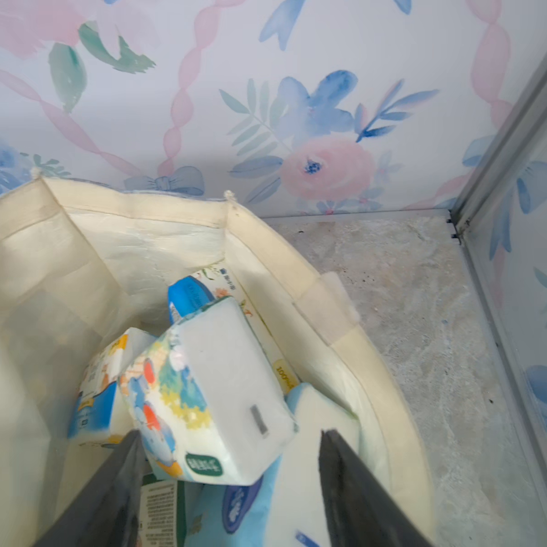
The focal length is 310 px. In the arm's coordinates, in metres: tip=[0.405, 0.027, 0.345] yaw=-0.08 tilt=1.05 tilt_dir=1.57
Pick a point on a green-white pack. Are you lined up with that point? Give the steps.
Green-white pack: at (212, 393)
Where the gripper would land, going straight down: (257, 464)
Offset right in the picture ~ -0.021 m
Offset up in the picture ~ 0.028 m
Picture right, in the arm's axes = (cos(yaw), sin(yaw)) = (cos(-0.08), sin(-0.08)) = (0.997, -0.080)
Picture up, in the arm's axes = (-sin(yaw), cos(yaw)) = (0.080, 0.997)
Move = offset right * picture right + offset up * picture up = -0.021 * (0.997, -0.080) + 0.028 * (0.080, 0.997) = (-0.019, 0.030) m
Goal = tip + move = (0.405, 0.027) + (-0.019, 0.030) = (0.386, 0.057) m
Distance to move = sqrt((-0.019)**2 + 0.030**2) = 0.036 m
Lined up (within 0.02 m)? 0.036 >= 0.02, so no
